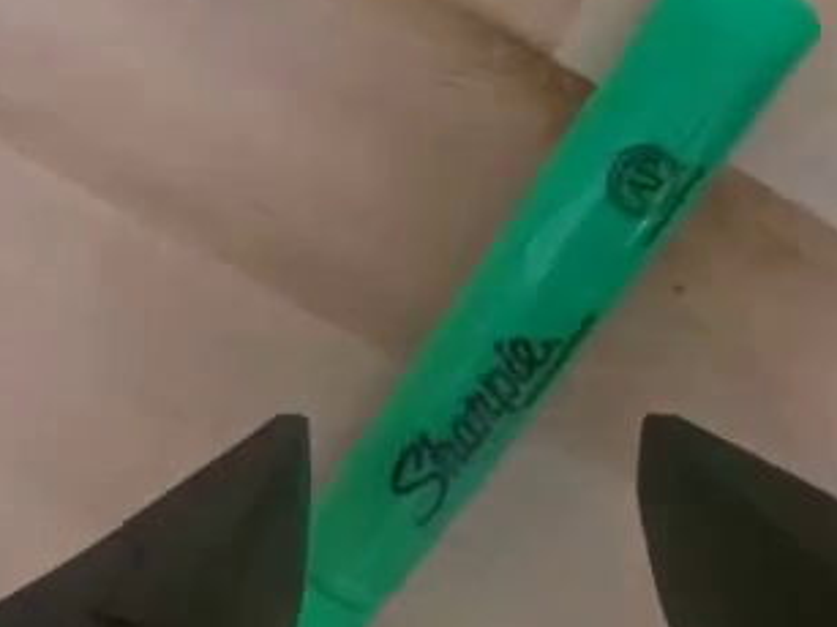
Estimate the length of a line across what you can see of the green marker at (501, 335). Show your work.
Actual span: about 1.6 cm
Edges: (457, 303), (556, 376)
Span in pixels = sqrt((556 - 457)^2 + (376 - 303)^2) = 123 px
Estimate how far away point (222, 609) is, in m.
0.07
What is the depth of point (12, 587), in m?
0.14
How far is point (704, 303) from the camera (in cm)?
12.7
